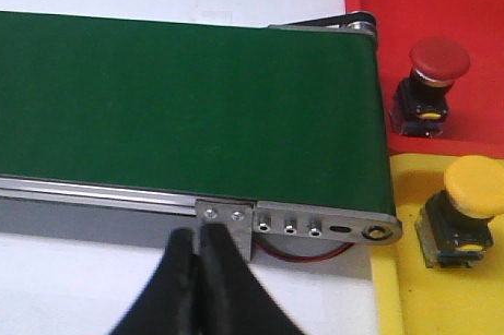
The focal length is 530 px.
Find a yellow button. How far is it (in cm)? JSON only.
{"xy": [483, 189], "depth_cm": 28.5}
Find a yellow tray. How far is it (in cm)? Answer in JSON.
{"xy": [464, 331], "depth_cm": 31.1}
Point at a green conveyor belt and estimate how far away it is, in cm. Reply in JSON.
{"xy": [194, 109], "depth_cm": 34.0}
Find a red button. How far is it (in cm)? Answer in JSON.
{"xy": [440, 58], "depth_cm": 35.0}
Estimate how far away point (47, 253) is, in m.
0.355
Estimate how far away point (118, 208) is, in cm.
31.9
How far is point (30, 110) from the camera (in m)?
0.344
